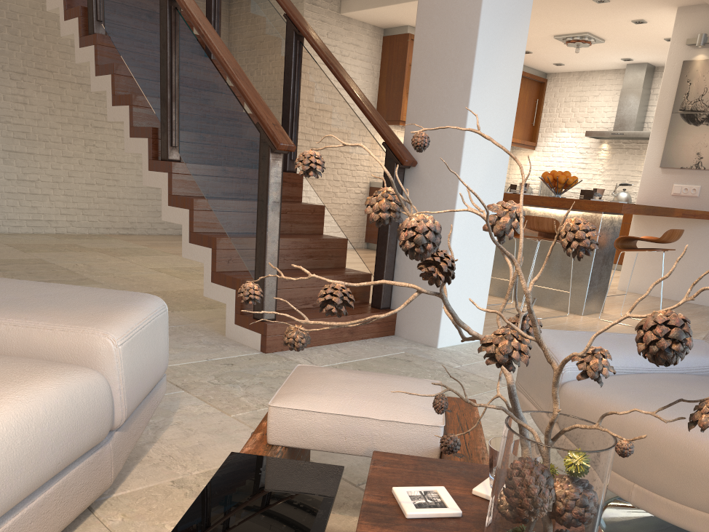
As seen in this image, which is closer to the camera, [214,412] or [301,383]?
[301,383]

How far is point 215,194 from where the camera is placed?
3.68 metres

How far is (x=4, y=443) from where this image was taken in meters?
1.16

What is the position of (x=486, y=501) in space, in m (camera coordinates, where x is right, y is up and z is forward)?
(0.23, -0.41, 1.05)

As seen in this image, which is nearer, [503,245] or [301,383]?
[301,383]

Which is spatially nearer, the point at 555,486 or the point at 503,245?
the point at 555,486

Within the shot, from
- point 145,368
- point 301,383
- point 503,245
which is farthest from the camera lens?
point 503,245

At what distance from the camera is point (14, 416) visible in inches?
47.5

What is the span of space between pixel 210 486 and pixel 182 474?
769mm

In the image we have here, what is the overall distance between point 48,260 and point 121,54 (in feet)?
7.33

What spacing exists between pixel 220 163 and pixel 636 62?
7855 mm

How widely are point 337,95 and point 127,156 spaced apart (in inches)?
195

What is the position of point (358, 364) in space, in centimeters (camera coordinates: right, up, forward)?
(2, -51, 326)

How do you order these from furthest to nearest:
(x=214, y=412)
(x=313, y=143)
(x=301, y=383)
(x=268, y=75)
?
1. (x=268, y=75)
2. (x=313, y=143)
3. (x=214, y=412)
4. (x=301, y=383)

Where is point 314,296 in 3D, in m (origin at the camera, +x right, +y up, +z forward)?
(-0.24, -0.18, 3.83)

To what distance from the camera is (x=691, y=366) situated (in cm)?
195

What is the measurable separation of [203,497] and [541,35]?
848cm

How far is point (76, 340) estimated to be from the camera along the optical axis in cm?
161

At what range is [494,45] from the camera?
366 cm

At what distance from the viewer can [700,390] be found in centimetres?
173

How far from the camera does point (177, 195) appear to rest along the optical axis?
13.0 feet

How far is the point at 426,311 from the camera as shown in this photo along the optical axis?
12.5 feet

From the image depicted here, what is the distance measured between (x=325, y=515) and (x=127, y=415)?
2.67 feet
